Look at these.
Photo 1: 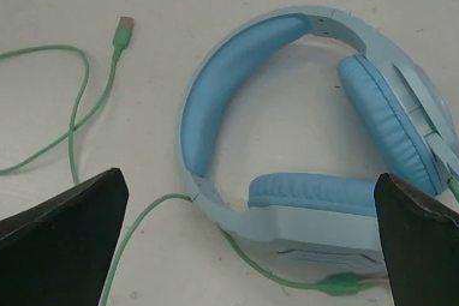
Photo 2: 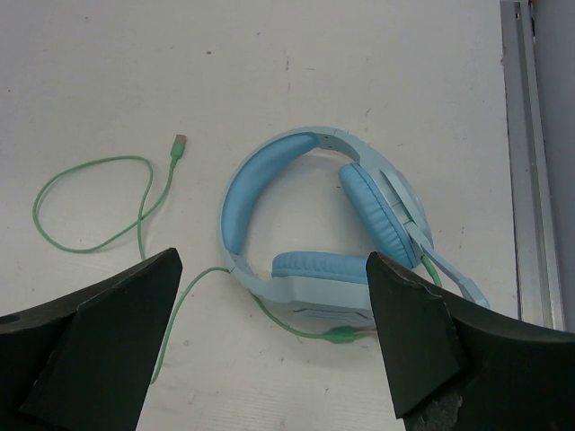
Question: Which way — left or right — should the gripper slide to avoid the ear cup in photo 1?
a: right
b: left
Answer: b

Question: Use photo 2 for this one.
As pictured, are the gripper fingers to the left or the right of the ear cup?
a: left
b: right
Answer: a

